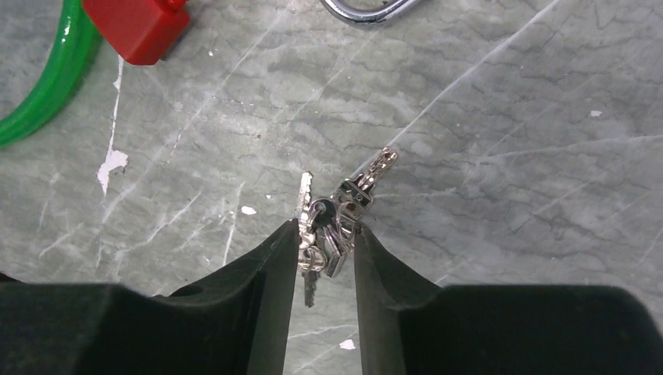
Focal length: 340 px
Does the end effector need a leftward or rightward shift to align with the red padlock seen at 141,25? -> left
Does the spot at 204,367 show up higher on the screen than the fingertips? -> no
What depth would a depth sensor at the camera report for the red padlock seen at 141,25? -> about 141 mm
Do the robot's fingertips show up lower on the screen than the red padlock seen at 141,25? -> yes
